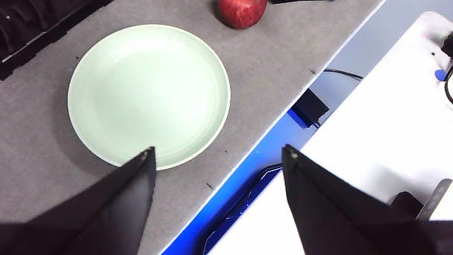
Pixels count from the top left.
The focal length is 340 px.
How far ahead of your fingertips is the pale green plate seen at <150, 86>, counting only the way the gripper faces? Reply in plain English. Along the gripper's pointing direction, the pale green plate seen at <150, 86> lies ahead of the fingertips by 12.2 inches.
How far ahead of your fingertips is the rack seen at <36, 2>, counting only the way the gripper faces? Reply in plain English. Along the gripper's pointing direction, the rack seen at <36, 2> lies ahead of the fingertips by 14.2 inches.
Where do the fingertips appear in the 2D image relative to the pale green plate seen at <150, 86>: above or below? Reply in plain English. In the 2D image, the fingertips are below the pale green plate seen at <150, 86>.
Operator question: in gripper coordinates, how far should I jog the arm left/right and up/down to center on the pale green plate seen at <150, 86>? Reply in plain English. In gripper coordinates, pointing the fingers straight at the pale green plate seen at <150, 86> calls for a shift of 3.6 inches left and 3.3 inches down.
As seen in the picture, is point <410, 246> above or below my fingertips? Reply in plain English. Point <410, 246> appears below the fingertips in the picture.
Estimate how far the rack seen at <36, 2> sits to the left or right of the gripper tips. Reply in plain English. Compared with the fingertips, the rack seen at <36, 2> sits off to the side by 9.8 inches left.
